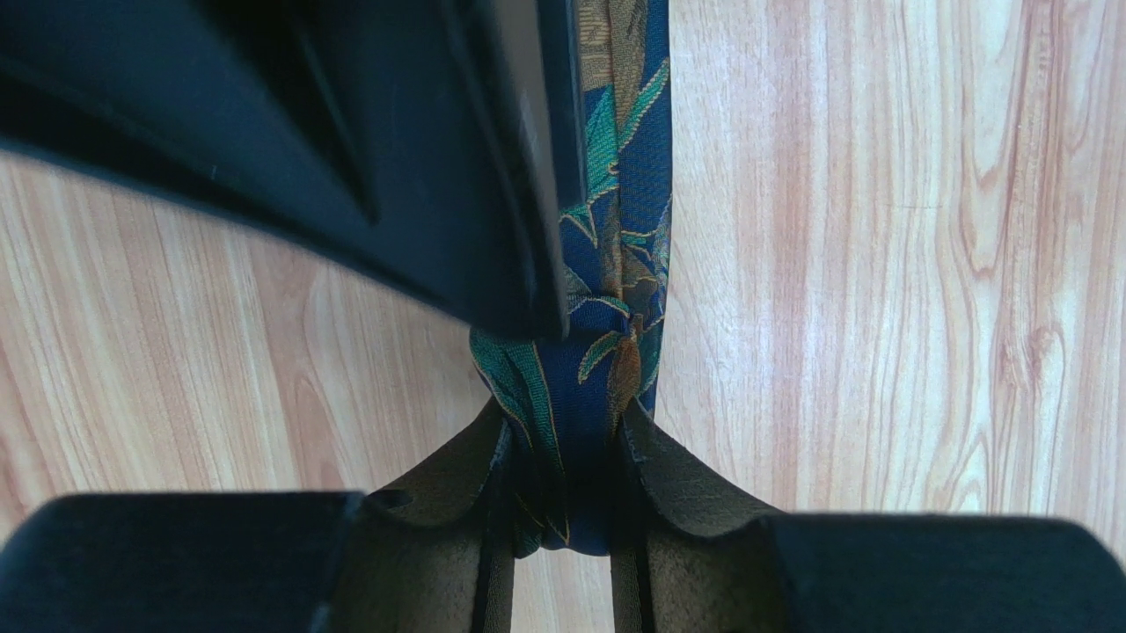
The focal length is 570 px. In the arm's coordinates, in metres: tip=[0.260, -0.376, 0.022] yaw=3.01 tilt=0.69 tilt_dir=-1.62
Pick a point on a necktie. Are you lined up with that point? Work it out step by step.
Necktie: at (565, 383)
Going straight down, the gripper lands at: (568, 394)
Offset right in the picture ≈ 0.002 m
Offset up in the picture ≈ 0.014 m
Picture right, in the arm's axes = (cos(yaw), sin(yaw)) = (cos(3.01), sin(3.01)) = (-0.991, 0.131)
Picture up, in the arm's axes = (-sin(yaw), cos(yaw)) = (-0.131, -0.991)
Move = offset right × picture right + offset up × picture up = 0.002 × (-0.991, 0.131) + 0.014 × (-0.131, -0.991) = (-0.004, -0.014) m
Target = tip + move = (0.260, -0.376) + (-0.004, -0.014) = (0.256, -0.390) m
Length of the move = √((-0.004)² + (-0.014)²) = 0.015 m
Lined up (within 0.02 m)? 0.015 < 0.02, so yes
